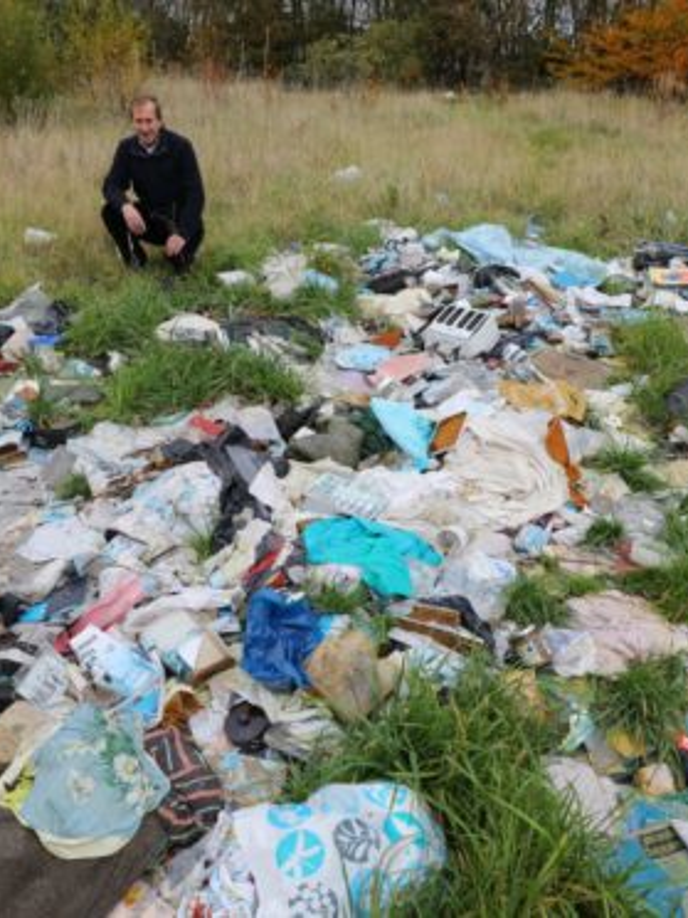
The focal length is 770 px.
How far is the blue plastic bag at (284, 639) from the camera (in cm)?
230.9
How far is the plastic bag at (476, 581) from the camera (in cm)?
268.2
